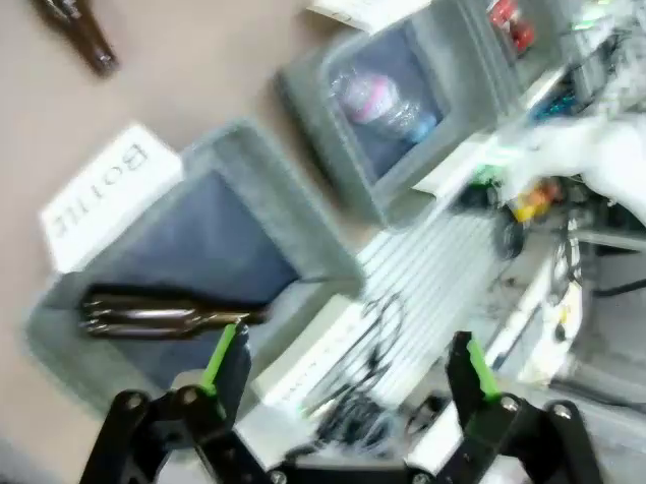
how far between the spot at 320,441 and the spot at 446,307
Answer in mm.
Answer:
442 mm
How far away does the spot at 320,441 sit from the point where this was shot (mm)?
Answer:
681 mm
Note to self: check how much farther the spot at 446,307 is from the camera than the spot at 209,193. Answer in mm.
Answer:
496 mm
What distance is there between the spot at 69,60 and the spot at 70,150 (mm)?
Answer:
95 mm
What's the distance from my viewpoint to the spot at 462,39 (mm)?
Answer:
449 mm
